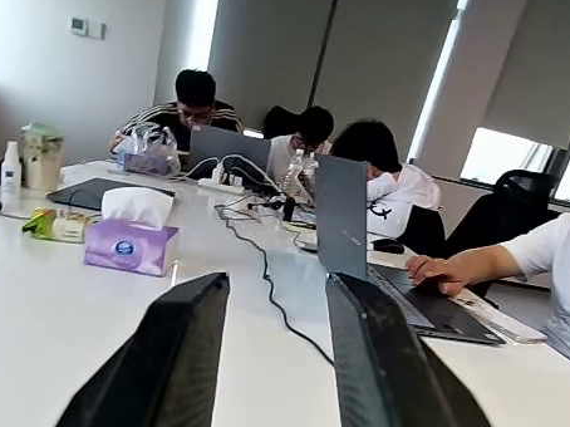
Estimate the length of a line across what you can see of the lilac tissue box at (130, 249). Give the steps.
Actual size: about 7.6 cm
Endpoints: (127, 271), (134, 223)
Size in the image = sqrt((134 - 127)^2 + (271 - 223)^2) = 49 px
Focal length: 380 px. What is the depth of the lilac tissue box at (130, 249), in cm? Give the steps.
Distance from the camera = focal length * actual size / size in the image = 380 * 7.6 / 49 = 58.9 cm
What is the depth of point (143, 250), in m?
0.602
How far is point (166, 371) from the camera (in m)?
0.061
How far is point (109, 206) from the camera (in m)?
0.631
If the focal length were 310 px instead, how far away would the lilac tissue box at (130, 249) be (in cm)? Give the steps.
Distance from the camera = focal length * actual size / size in the image = 310 * 7.6 / 49 = 48.1 cm
